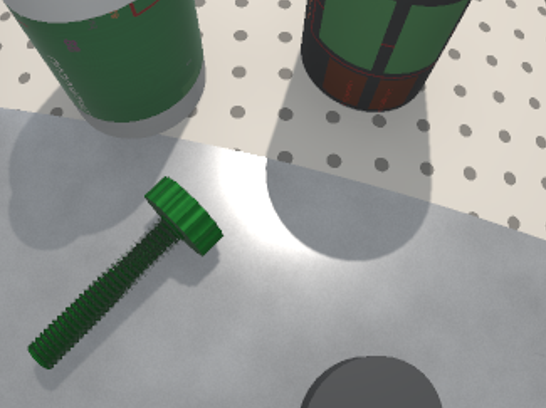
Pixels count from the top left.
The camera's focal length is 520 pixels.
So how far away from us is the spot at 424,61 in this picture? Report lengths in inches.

6.6 inches

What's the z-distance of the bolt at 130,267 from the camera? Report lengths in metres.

0.163 metres

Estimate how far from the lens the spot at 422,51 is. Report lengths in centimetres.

16.1 centimetres

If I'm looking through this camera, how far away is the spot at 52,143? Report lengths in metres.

0.195 metres

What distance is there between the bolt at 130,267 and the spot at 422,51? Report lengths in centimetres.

11.9 centimetres

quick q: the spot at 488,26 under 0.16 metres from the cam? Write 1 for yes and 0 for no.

0

